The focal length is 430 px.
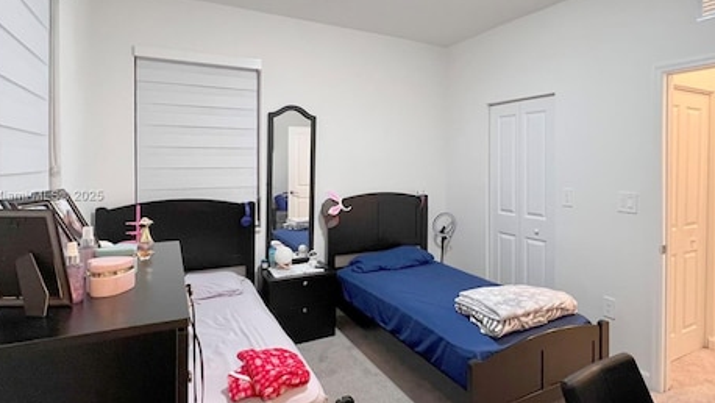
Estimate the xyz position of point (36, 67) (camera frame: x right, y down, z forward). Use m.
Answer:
(-1.46, -0.62, 2.13)

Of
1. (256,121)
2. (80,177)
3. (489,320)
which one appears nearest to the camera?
(489,320)

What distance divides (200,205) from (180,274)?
94.3 inches

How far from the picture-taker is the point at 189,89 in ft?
11.5

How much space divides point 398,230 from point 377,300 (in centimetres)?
127

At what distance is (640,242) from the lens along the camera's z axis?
104 inches

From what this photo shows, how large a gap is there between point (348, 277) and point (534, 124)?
204 cm

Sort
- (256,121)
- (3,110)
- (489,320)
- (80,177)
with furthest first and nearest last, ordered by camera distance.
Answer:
(256,121)
(80,177)
(489,320)
(3,110)

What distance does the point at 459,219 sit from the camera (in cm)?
440

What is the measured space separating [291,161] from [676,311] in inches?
130

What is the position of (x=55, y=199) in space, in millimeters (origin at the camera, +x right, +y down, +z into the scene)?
(-925, -9, 1434)

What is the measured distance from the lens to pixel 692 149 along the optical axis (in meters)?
3.00

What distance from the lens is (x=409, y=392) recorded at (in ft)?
9.02

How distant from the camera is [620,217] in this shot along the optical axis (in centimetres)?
278

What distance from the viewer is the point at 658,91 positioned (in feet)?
8.26

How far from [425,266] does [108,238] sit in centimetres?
247

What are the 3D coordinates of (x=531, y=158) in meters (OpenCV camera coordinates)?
(1.51, -0.37, 3.54)

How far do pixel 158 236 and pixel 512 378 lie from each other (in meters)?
2.67

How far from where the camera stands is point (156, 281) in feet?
3.66

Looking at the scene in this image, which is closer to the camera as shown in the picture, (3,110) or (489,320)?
(3,110)

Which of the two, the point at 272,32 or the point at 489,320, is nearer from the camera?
the point at 489,320

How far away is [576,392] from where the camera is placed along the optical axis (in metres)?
1.18
